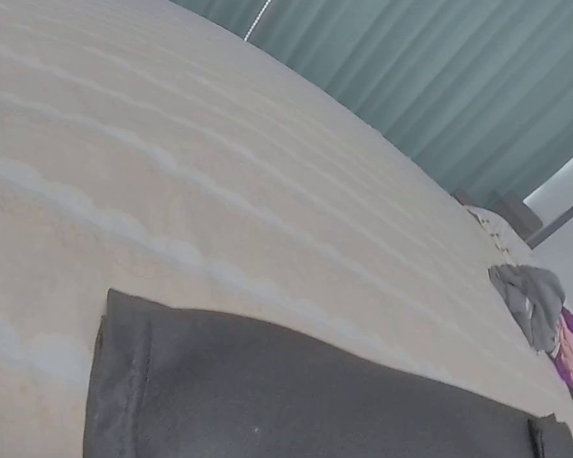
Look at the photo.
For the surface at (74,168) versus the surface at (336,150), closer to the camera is the surface at (74,168).
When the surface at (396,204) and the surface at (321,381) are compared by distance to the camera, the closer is the surface at (321,381).
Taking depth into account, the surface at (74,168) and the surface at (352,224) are 25.7cm apart.
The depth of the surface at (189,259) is 16.3cm.
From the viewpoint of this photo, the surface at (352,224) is 34.5cm away.
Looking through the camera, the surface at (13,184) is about 12.9cm away.
